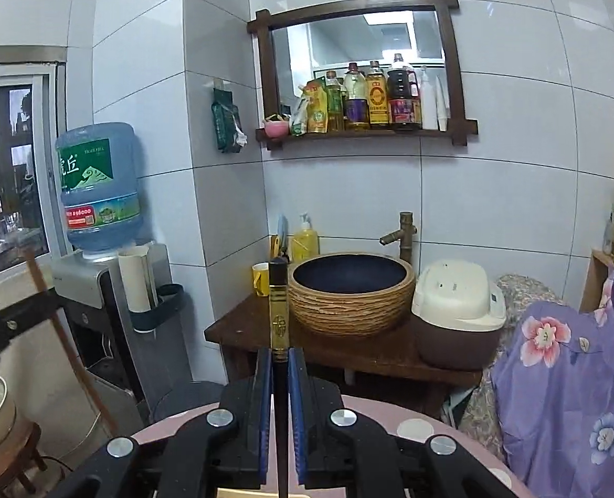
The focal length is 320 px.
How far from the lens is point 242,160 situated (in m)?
1.101

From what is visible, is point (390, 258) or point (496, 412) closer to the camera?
point (496, 412)

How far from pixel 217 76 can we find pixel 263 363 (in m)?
1.057

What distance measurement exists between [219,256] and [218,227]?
9.2 cm

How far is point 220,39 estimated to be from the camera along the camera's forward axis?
91.3 centimetres

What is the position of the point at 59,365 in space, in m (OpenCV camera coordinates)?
(-0.889, 0.407, 0.853)

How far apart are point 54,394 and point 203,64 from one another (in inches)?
49.46

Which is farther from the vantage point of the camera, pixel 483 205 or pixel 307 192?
pixel 307 192

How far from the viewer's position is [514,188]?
0.915 m

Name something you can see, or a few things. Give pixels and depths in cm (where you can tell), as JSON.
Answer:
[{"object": "basin", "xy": [352, 292]}, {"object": "black chopstick", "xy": [279, 355], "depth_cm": 11.2}]

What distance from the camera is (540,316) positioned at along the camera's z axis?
2.070ft

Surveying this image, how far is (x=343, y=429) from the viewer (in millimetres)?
73

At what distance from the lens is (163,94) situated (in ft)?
2.723

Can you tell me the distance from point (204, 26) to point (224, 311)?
965mm

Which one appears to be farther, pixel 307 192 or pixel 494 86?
pixel 307 192

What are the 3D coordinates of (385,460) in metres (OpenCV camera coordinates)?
(0.019, 0.048, 0.061)

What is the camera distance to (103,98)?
0.927 meters

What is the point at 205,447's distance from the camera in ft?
0.205
